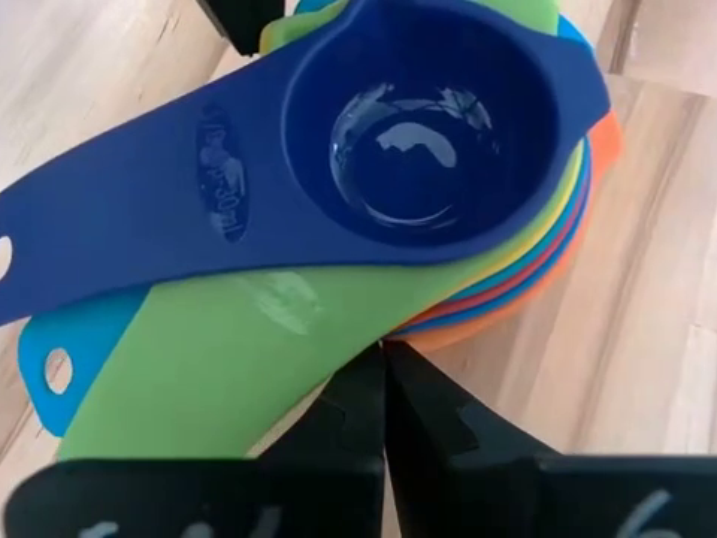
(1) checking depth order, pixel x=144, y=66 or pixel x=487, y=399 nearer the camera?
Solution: pixel x=487, y=399
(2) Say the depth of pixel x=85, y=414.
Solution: approximately 0.082 meters
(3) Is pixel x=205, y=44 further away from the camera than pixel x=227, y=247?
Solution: yes
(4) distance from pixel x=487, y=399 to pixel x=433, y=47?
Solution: approximately 0.100 meters
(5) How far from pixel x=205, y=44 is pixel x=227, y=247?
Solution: approximately 0.156 meters
